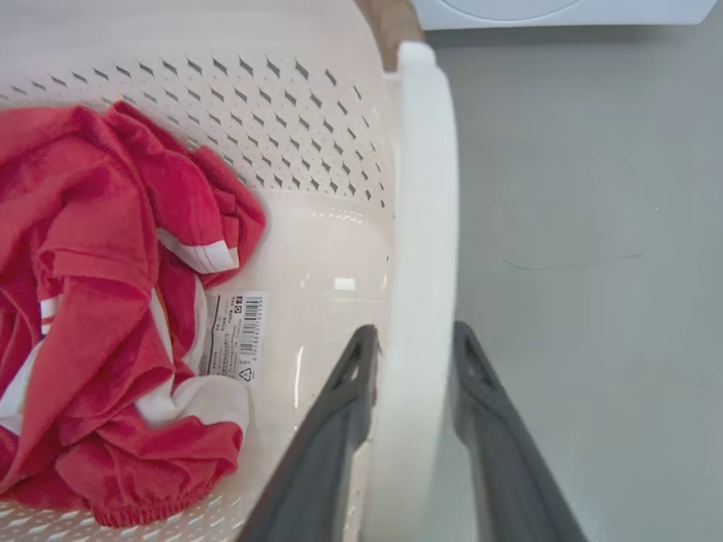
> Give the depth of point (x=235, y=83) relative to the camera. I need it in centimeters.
14.8 cm
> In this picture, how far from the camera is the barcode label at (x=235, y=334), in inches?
8.9 in
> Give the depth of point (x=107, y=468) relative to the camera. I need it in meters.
0.174 m
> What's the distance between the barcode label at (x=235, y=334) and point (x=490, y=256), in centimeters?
15.8 cm
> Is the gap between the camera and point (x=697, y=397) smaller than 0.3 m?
yes
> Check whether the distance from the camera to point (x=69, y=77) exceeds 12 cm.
yes
